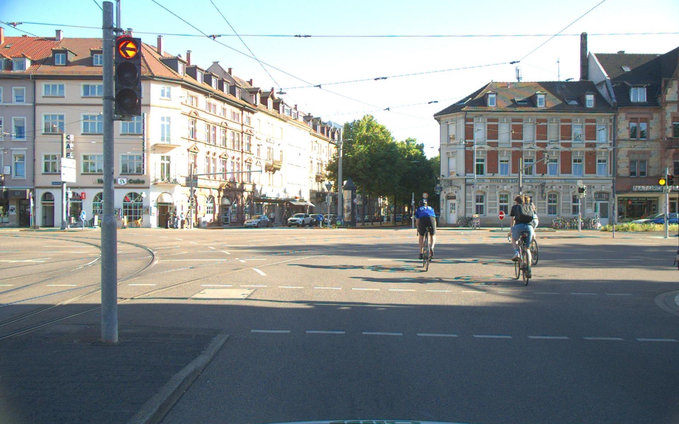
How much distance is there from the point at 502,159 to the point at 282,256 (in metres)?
45.2

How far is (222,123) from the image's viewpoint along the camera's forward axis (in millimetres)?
67826

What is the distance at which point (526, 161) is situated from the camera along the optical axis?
58540 mm

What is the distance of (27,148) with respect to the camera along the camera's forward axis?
57.0m

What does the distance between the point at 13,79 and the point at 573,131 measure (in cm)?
5638

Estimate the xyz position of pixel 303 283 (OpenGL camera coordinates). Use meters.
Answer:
(-0.81, -1.41, -11.21)

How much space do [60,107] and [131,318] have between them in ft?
186

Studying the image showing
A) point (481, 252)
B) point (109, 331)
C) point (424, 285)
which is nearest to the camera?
point (109, 331)

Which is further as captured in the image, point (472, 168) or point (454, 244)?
point (472, 168)

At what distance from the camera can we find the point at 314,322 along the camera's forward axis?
295 inches

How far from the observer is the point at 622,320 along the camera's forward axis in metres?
8.16

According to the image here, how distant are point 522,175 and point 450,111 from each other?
9530 millimetres

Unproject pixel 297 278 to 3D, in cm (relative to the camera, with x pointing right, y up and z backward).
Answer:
(-101, -140, -1204)

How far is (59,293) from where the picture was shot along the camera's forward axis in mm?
9604

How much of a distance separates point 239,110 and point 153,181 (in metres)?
19.0

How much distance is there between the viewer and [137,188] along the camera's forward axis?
2249 inches

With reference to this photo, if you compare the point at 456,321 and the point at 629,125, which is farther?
the point at 629,125

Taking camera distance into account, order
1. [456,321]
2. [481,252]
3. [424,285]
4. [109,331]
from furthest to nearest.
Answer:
1. [481,252]
2. [424,285]
3. [456,321]
4. [109,331]

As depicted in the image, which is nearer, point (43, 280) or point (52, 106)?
point (43, 280)

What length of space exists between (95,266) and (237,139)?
59361 millimetres

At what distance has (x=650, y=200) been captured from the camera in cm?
5923

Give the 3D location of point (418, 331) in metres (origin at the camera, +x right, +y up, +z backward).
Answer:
(0.92, -1.47, -7.15)

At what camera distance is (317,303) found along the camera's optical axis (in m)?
9.02
